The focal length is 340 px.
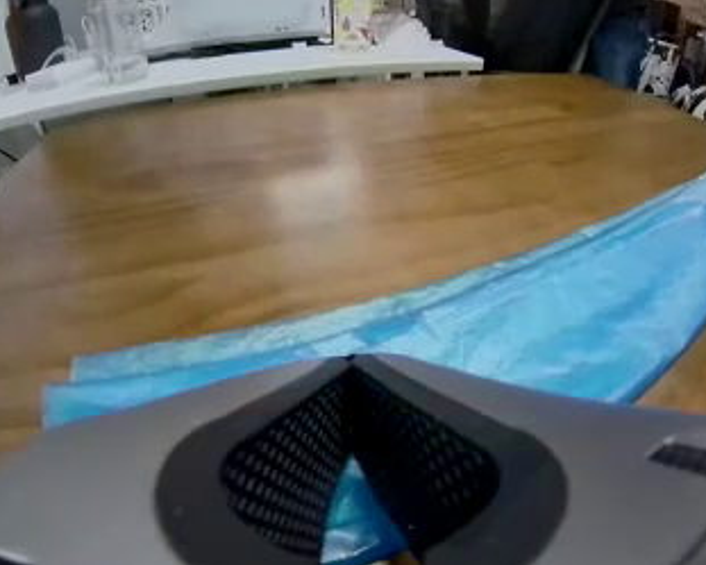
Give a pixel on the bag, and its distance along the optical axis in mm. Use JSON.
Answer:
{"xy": [568, 309], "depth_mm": 166}

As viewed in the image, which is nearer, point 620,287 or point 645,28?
point 620,287

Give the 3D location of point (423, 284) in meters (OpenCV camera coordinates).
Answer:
(0.037, 0.002, 0.180)

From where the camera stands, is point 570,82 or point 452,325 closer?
point 452,325

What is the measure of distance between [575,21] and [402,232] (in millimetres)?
869

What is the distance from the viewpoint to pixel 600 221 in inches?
8.49

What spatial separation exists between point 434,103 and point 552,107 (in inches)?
6.69

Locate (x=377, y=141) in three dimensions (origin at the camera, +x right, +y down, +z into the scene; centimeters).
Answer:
(2.4, -13.0, 30.0)

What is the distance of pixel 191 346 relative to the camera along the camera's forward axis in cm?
15.2

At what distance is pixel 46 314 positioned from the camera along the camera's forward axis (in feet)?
0.503

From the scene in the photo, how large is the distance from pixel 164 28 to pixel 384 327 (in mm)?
682

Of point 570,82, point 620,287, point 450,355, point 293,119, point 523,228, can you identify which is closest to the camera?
point 450,355

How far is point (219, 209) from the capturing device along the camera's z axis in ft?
0.728

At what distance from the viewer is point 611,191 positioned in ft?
0.796

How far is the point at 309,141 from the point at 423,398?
0.273 meters

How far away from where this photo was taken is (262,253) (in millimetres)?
195

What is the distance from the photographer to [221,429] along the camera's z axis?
71mm

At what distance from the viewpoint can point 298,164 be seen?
267 mm

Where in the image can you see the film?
(500, 325)
